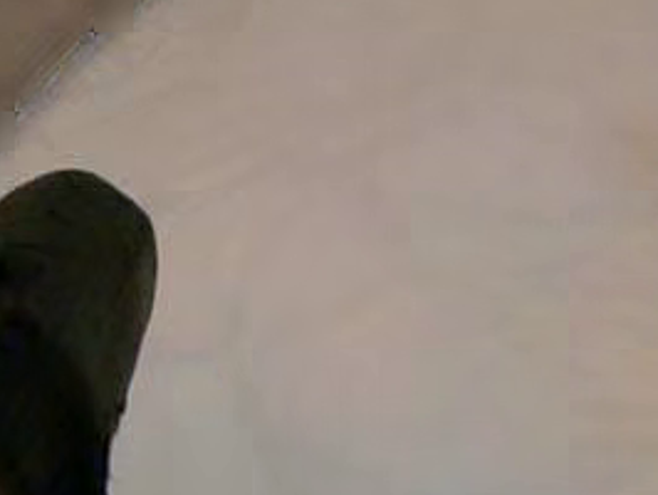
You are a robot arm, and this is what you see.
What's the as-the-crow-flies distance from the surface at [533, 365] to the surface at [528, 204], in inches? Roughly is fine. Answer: 4 in
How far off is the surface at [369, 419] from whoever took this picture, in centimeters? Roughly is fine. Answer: 37 cm
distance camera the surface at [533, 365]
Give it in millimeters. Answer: 363 mm
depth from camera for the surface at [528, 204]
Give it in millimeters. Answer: 429 mm
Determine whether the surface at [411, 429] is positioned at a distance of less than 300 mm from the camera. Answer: no
